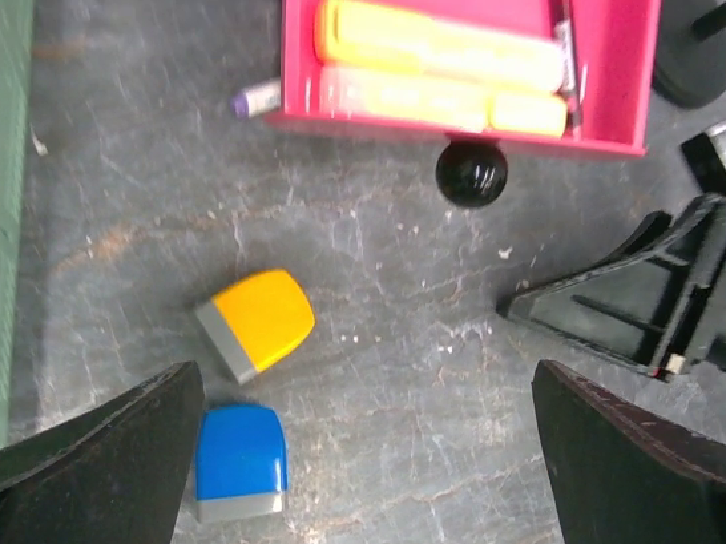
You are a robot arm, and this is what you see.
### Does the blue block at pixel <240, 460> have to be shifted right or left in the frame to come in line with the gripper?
right

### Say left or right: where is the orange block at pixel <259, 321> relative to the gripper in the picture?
left

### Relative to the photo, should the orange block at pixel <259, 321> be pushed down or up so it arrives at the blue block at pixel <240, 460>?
down

